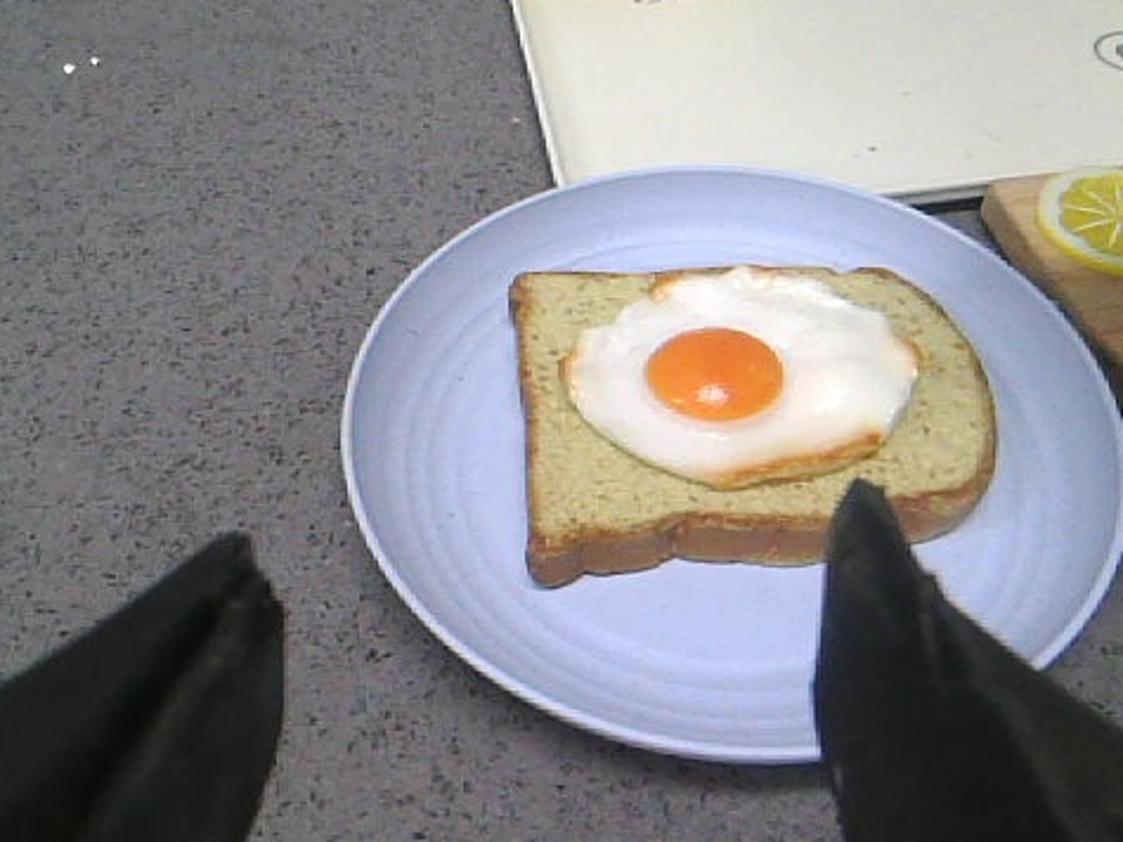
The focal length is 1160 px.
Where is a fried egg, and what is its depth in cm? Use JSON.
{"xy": [738, 377], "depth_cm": 33.9}
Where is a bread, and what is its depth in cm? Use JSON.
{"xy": [606, 512], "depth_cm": 32.2}
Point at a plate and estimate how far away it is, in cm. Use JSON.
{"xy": [684, 656], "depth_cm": 31.3}
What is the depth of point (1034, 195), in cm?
42.6
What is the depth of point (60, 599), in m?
0.33
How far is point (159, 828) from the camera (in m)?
0.09
